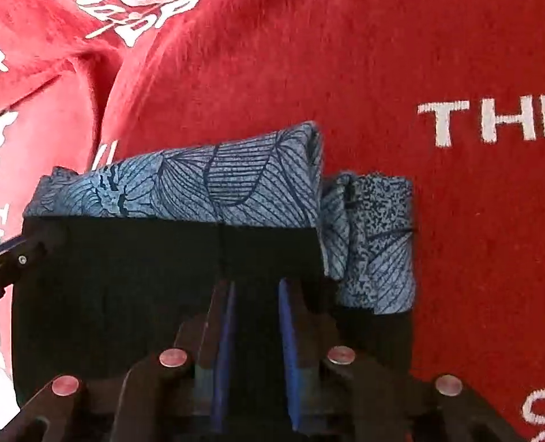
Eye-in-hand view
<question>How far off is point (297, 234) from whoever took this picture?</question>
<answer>5.2 inches</answer>
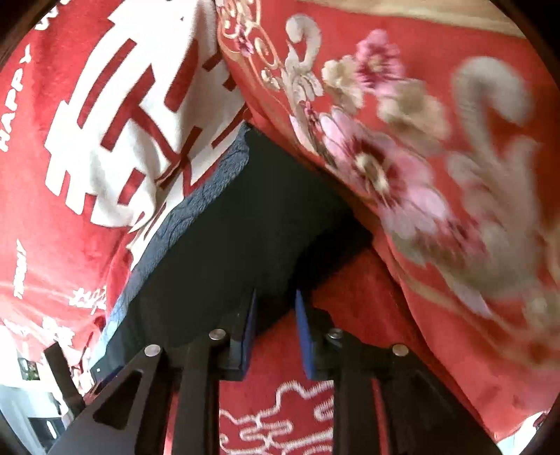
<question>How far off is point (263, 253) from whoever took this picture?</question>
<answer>5.8 inches</answer>
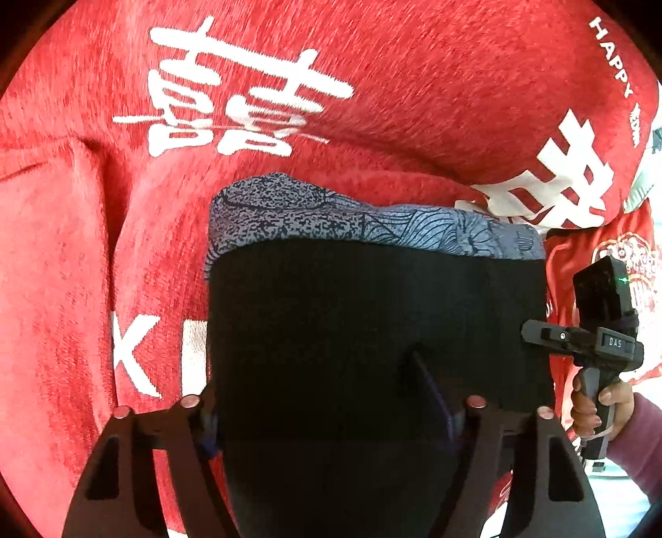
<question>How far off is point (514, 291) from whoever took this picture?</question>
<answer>6.0 inches</answer>
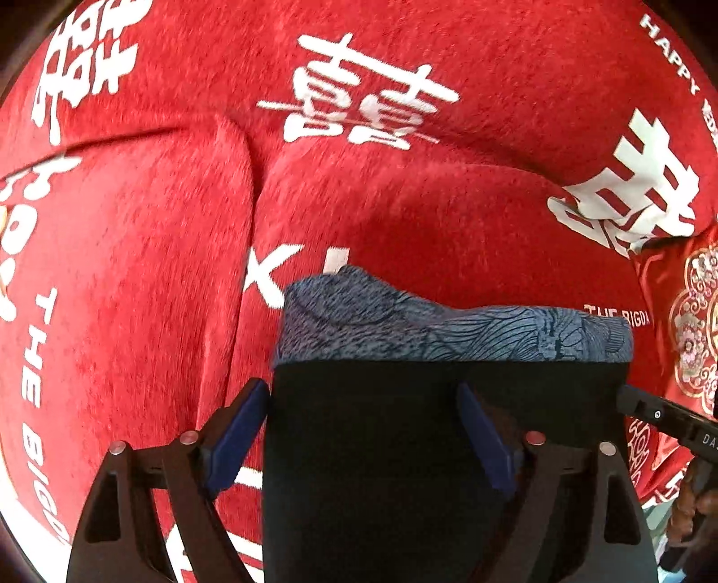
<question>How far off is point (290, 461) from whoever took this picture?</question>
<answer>3.6 inches</answer>
